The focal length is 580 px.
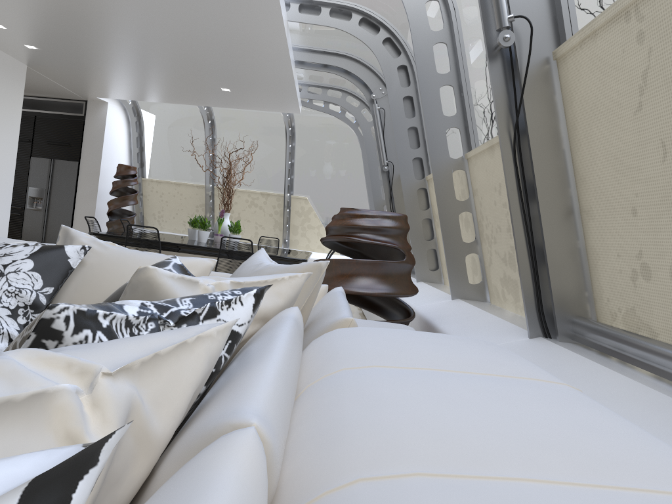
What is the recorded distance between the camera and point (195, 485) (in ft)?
1.43

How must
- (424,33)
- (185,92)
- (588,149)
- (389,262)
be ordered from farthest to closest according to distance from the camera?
1. (185,92)
2. (424,33)
3. (389,262)
4. (588,149)

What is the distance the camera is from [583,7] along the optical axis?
7.37ft

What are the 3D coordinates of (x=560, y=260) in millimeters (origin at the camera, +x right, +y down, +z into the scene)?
(943, 34, 2448)

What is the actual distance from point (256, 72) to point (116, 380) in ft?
22.5

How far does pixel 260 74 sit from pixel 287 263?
2364 millimetres

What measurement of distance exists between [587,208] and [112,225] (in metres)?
8.93

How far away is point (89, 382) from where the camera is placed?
0.57m

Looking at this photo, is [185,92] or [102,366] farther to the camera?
[185,92]

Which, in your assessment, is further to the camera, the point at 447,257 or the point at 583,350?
the point at 447,257

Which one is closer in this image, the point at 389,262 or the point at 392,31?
the point at 389,262

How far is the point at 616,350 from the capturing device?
6.92ft

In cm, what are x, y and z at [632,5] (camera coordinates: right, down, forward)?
(92, -76, 180)

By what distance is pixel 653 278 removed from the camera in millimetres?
1948

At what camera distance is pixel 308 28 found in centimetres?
628

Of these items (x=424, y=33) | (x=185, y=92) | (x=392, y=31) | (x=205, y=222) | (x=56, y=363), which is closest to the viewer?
(x=56, y=363)

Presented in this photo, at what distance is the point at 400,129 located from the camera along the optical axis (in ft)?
18.3

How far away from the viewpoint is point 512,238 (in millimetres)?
3324

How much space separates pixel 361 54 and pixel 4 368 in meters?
6.73

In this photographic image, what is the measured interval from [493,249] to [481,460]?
10.8 feet

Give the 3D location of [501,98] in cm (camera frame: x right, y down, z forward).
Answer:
(71, -66, 251)

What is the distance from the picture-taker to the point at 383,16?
5400mm

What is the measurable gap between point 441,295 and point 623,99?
261 cm
